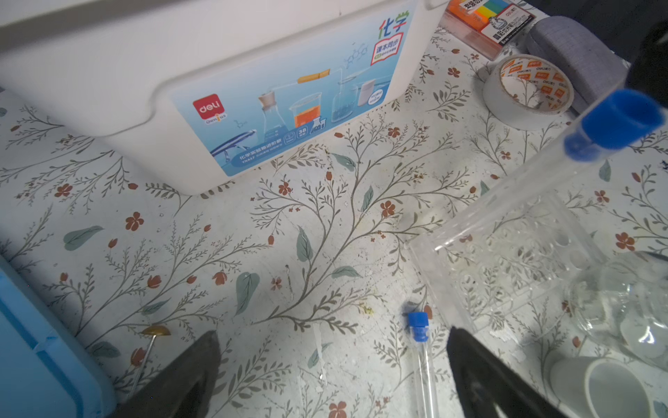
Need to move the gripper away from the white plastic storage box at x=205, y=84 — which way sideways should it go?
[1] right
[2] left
[1]
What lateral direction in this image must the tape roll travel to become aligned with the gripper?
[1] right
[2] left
[2]
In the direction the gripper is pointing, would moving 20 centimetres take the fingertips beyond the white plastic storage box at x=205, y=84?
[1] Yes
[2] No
[1]
